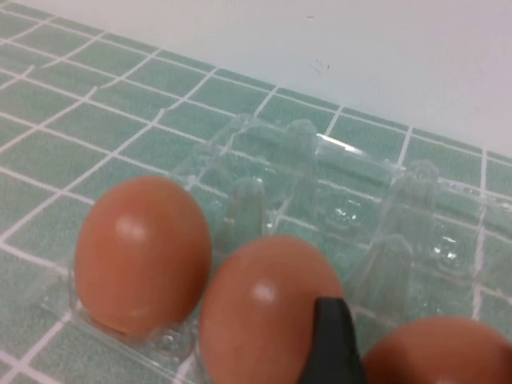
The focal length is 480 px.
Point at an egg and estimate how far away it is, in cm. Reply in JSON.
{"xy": [142, 254], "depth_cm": 14.4}
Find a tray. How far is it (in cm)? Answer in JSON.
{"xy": [386, 222], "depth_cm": 24.5}
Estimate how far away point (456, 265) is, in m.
0.228
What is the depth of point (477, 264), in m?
0.231
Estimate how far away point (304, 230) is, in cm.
23.1
